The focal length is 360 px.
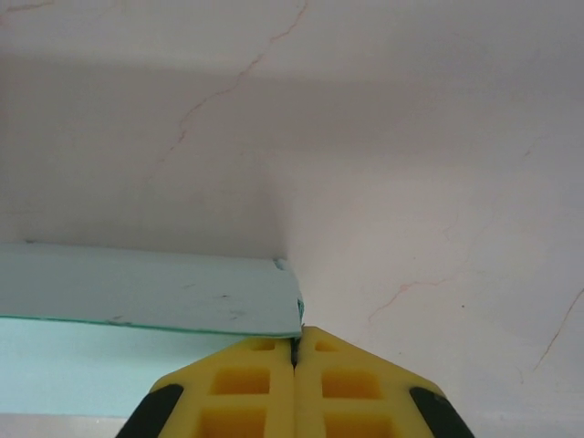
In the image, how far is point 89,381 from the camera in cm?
10.4

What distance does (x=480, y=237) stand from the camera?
0.742 feet

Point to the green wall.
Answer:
(155, 290)

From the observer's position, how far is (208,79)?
0.214 meters

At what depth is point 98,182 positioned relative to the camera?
211 millimetres

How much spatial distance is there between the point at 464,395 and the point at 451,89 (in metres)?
0.194

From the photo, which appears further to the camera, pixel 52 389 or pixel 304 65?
pixel 304 65

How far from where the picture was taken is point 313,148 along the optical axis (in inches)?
8.61

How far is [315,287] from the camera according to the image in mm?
220

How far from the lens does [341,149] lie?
0.220 meters

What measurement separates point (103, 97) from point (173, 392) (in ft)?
0.661

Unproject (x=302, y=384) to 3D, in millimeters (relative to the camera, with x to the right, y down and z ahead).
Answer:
(2, 30, 65)

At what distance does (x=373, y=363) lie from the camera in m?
0.072

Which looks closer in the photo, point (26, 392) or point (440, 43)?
point (26, 392)

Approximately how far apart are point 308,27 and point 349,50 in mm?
28

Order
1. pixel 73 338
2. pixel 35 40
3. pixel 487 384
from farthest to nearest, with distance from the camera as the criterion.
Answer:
pixel 487 384 → pixel 35 40 → pixel 73 338

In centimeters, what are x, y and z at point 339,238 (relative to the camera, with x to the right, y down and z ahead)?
(3.0, 1.2, 22.1)

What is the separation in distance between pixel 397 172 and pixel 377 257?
0.055m
